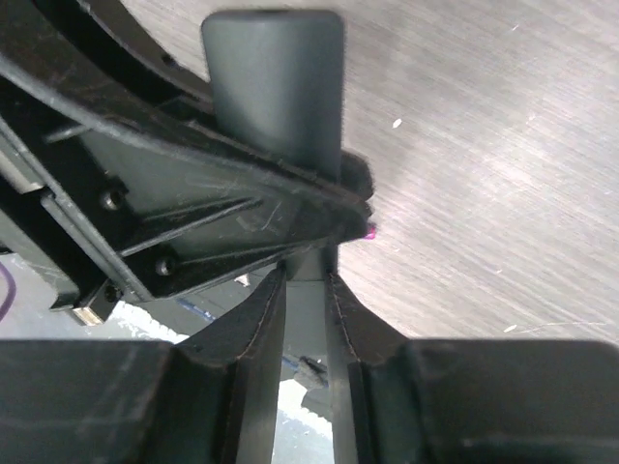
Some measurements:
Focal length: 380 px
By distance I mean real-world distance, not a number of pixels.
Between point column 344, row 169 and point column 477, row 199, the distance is 6.5 inches.
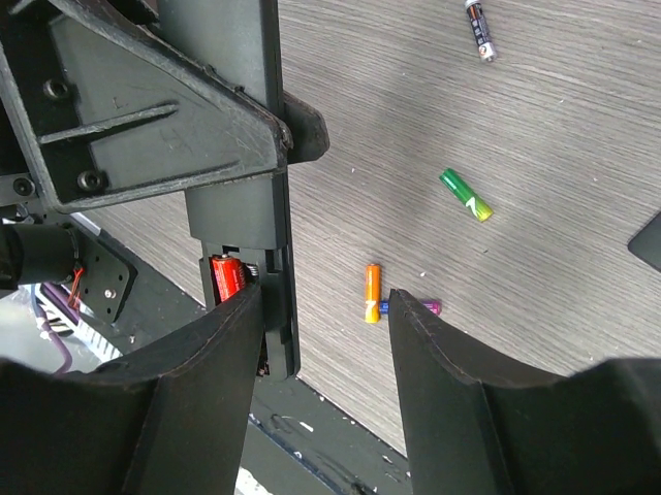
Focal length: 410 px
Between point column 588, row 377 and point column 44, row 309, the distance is 22.6 inches.
